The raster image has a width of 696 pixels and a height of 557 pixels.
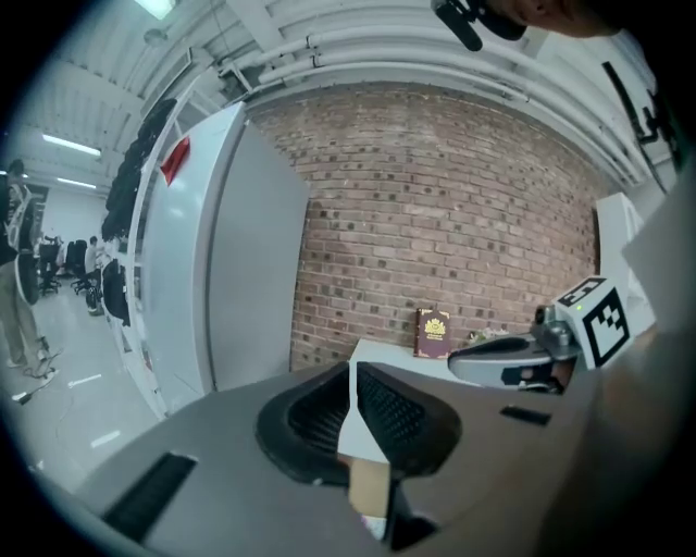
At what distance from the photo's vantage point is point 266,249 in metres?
0.578

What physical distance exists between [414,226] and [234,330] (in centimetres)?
88.8

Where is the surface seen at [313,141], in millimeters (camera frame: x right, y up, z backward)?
(-235, 899, -876)

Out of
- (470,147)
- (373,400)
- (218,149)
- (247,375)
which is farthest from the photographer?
(470,147)

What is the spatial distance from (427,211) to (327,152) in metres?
0.695

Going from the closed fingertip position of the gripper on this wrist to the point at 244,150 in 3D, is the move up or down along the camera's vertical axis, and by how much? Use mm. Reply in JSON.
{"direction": "up", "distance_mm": 438}

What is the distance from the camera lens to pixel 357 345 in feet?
2.517

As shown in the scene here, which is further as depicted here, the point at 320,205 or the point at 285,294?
the point at 320,205

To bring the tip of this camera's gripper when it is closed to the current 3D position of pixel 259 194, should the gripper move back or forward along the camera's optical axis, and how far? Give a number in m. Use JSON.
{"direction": "forward", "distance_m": 0.369}

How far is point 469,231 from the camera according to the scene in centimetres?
71.9

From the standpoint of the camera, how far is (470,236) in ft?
2.359

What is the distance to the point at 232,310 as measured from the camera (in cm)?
44.5

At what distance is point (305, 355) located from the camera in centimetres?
91.0

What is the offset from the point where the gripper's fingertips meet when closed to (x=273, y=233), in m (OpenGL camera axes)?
(-0.308, 0.234, -0.489)

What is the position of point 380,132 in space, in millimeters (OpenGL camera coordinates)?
(185, 893, -789)

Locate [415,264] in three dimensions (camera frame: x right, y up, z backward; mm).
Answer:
(331, 70, -782)

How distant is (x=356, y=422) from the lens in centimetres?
32.2

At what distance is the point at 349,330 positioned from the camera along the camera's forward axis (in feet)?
2.802

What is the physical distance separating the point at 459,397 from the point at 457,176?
1.054 m

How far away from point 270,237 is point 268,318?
12.99 inches

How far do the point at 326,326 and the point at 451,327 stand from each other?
667 millimetres

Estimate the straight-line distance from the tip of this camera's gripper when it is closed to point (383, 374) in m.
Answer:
0.032

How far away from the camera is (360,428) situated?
1.005 feet

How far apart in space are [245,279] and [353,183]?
73.4cm

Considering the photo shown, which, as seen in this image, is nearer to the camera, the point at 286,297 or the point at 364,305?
the point at 286,297

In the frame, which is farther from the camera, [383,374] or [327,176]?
[327,176]

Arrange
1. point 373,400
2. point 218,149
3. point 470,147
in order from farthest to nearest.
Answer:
point 470,147, point 218,149, point 373,400
